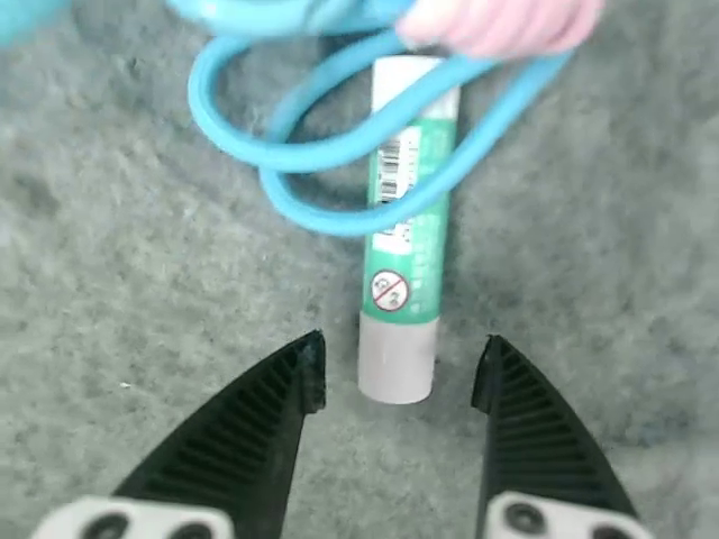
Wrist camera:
camera depth of point (415, 420) (millimeters): 148
distance camera to point (625, 347) (millimeters): 148
point (625, 347) distance from point (455, 365) (millimeters): 50
measured depth of point (512, 167) (millimeters): 131
depth to point (456, 491) (millimeters): 156
distance from camera to point (140, 102) (millimeters): 119
point (455, 365)-point (32, 184) closer to camera: point (32, 184)
distance between point (415, 420) and point (456, 491) (millimeters): 28
